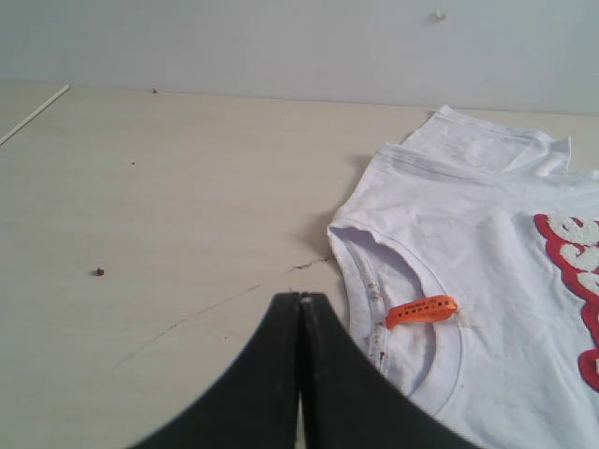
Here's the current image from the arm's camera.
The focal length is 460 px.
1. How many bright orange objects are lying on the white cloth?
Just one.
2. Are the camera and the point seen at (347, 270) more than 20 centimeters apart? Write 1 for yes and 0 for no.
1
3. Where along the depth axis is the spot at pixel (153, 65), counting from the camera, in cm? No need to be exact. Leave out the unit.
65
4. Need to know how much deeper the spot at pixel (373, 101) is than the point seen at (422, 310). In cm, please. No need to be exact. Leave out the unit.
34
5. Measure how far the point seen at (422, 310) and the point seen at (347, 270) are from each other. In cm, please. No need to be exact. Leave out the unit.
8
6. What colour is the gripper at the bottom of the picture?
The gripper is black.
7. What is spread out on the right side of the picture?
It is a white piece of clothing or cloth with a red design on it.
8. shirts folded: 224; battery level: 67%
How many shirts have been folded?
224 shirts.
